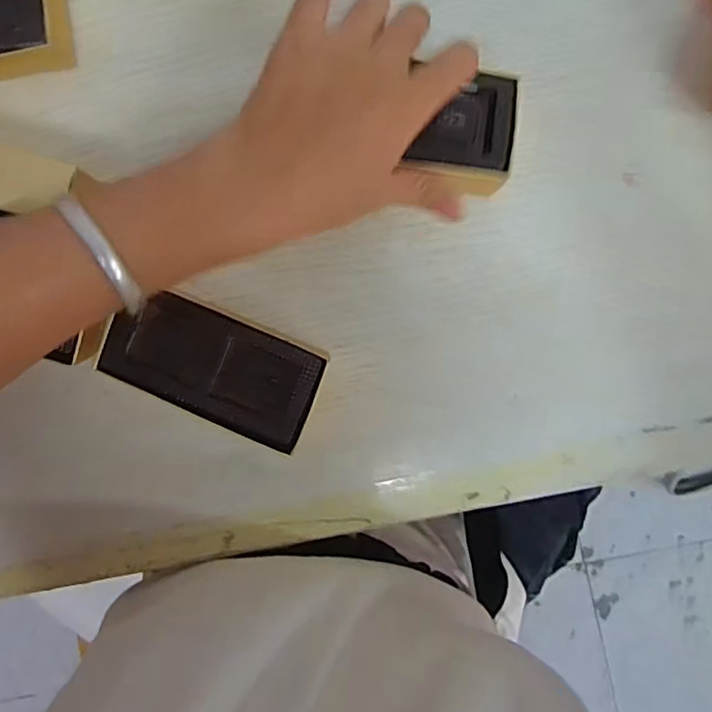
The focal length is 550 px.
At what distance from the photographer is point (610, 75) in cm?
30.5

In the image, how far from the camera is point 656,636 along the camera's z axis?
3.763ft

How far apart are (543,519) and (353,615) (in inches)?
11.19

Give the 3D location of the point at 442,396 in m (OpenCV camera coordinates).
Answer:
(0.048, 0.022, 0.328)

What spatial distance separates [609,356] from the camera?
1.078 feet

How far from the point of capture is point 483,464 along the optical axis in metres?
0.333

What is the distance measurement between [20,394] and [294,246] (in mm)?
179

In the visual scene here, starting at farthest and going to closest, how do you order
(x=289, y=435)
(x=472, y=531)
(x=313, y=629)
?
1. (x=472, y=531)
2. (x=289, y=435)
3. (x=313, y=629)

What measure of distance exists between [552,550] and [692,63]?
0.396 metres

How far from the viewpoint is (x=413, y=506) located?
1.087 feet

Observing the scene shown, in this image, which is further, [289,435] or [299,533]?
[299,533]

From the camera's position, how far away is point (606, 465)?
33.5 centimetres

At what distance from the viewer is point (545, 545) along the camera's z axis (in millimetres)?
520

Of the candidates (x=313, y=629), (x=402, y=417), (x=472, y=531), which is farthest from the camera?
(x=472, y=531)

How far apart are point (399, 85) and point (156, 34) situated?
0.519ft

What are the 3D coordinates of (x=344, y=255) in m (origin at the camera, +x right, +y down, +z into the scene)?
(-0.007, -0.058, 0.313)

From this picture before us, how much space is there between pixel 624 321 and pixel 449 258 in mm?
101

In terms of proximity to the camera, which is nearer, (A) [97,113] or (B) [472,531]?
(A) [97,113]

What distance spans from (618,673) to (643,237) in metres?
1.087

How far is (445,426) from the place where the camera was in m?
0.330

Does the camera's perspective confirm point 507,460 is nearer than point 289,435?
No

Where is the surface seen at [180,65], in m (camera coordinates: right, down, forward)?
(-0.100, -0.166, 0.291)

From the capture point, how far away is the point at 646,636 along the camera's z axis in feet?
3.767
